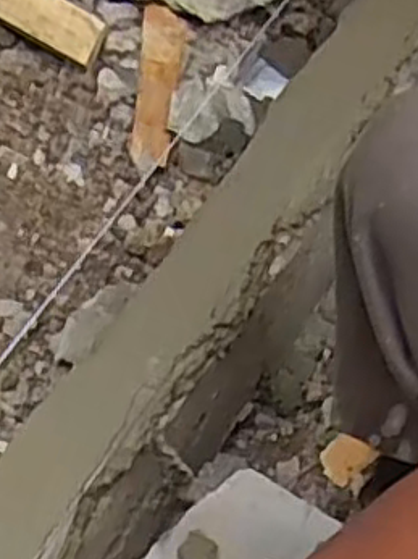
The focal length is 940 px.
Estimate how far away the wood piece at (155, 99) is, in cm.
103.4
